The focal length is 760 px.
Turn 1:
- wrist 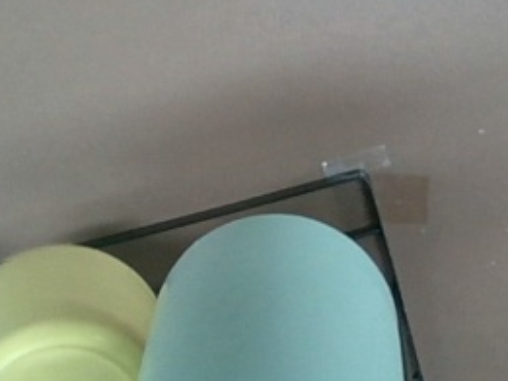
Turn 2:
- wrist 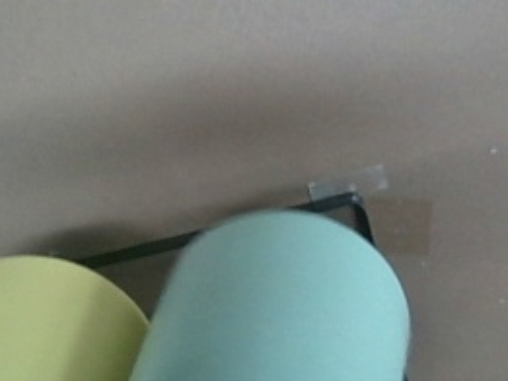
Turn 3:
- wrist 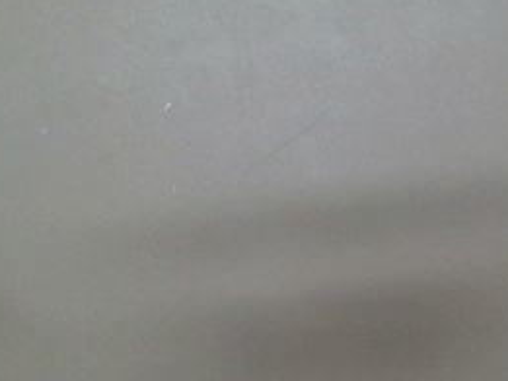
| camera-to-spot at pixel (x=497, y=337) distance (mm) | 526 |
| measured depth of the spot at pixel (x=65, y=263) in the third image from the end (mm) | 261 |
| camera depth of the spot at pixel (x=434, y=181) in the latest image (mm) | 517 |
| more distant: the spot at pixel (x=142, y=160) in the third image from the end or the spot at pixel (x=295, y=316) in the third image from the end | spot at pixel (x=142, y=160) in the third image from the end |
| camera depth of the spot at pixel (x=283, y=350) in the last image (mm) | 541 |
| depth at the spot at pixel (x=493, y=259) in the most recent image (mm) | 520 |
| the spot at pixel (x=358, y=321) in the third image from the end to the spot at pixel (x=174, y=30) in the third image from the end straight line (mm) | 205 |
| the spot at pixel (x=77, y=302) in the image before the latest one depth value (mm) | 210 |
